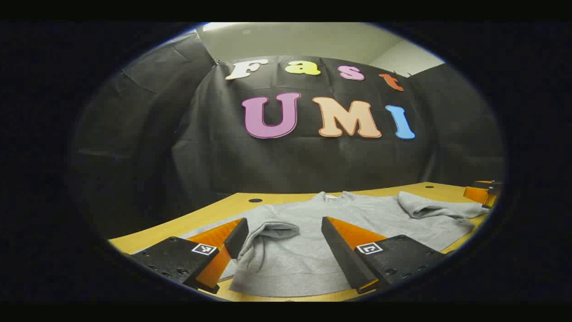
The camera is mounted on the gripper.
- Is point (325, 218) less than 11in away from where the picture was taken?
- yes
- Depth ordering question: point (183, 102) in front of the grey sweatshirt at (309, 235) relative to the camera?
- no
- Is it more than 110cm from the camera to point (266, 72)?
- no
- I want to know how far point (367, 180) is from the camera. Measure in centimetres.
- The depth is 64.4cm.
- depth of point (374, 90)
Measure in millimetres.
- 677mm from the camera.
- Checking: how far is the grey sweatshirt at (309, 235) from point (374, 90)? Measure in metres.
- Around 0.932m, point to point.
